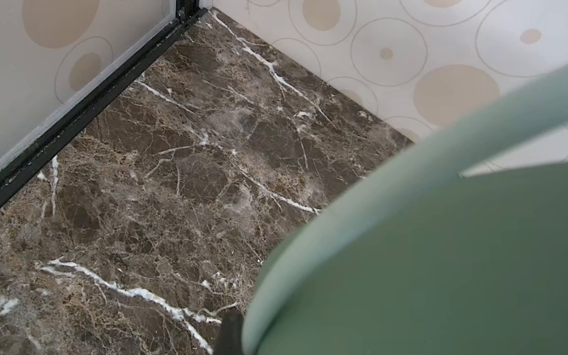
depth from camera for the surface at [223, 97]
Report lengths in metres. Answer: 0.465 m.
Which lies at a shorter distance from the camera: the surface at [3, 177] or the surface at [405, 109]? Answer: The surface at [3, 177].
How far apart are the surface at [153, 111] and the surface at [182, 4] in real space, point to point? Report lengths in metres. Answer: 0.224 m.
Quick one: depth of the surface at [153, 111]? Report lengths in metres. Answer: 0.420 m.
Tell me how far into the scene the surface at [182, 4] sits, measured from the camera. Report lengths in metres. Answer: 0.525 m.
Going by depth from the camera, is the surface at [177, 1] the nearer one relative to the surface at [18, 246]? Answer: No.
